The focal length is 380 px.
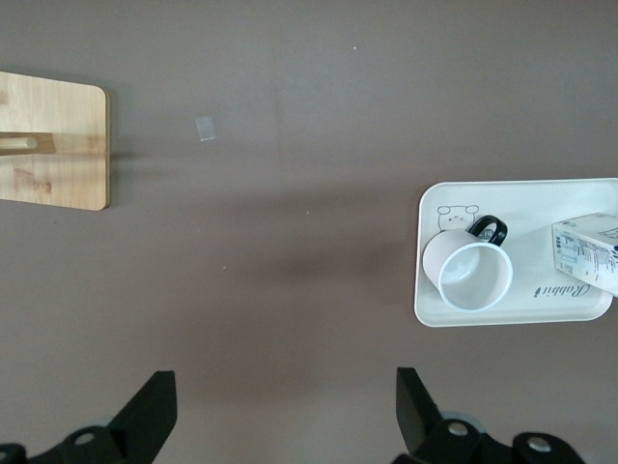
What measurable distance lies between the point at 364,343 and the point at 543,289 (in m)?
0.284

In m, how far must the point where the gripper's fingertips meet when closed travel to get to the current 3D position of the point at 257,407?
0.495

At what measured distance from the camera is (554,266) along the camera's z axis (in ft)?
1.824

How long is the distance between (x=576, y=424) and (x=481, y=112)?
0.554m

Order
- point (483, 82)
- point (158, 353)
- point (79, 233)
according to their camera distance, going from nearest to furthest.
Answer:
point (483, 82) < point (79, 233) < point (158, 353)

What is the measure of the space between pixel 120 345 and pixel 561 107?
0.717 metres

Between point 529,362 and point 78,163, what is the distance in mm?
730

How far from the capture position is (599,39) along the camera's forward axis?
1.569 ft

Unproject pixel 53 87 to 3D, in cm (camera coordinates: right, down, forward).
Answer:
(-32.1, -18.4, 46.0)

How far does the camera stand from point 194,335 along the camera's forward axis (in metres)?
0.566

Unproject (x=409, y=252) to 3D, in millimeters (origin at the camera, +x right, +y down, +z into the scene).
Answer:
(142, 24, 545)

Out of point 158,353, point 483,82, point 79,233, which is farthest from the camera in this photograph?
point 158,353

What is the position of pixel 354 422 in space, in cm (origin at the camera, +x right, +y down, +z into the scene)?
(7.1, 31.0, 61.8)

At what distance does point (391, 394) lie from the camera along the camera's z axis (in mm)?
606

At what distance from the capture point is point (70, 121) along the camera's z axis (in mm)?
471

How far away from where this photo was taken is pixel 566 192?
52.6cm

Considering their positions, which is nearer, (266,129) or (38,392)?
(266,129)

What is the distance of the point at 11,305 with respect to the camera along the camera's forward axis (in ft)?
1.783

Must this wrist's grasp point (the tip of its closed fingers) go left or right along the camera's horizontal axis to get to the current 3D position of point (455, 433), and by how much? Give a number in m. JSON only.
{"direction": "right", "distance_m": 0.049}

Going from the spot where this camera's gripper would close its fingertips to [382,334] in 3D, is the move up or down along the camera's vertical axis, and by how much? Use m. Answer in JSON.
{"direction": "down", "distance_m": 0.090}

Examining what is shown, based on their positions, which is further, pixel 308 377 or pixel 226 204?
pixel 308 377

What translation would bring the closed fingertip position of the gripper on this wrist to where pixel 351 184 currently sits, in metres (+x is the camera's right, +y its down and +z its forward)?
(0.064, -0.134, 0.351)

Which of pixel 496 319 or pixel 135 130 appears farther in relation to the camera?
pixel 496 319

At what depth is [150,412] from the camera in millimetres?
127

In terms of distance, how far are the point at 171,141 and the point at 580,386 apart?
2.438 ft

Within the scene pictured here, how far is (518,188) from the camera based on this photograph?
52.2 centimetres

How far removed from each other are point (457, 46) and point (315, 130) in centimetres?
20.9
